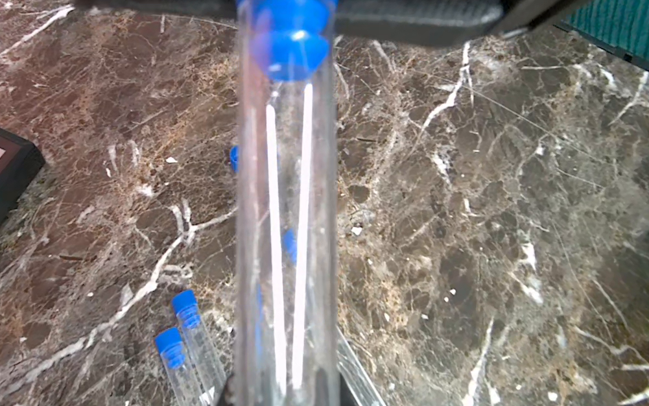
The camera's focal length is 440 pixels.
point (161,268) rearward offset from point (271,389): 246mm.
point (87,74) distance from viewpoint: 364mm.
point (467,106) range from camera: 418mm.
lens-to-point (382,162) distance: 377mm.
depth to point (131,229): 318mm.
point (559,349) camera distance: 340mm.
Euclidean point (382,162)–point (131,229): 208mm.
